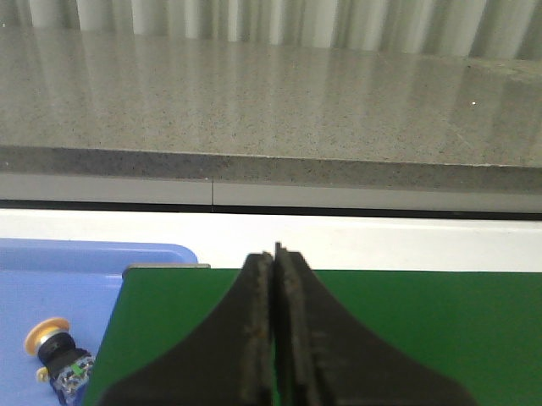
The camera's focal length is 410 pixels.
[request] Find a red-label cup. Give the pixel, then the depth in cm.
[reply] not visible
[request] depth from camera for the blue tray at column 51, row 288
Use cm. Digits only.
[reply] 44.9
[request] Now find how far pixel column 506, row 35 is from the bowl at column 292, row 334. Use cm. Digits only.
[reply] not in this picture
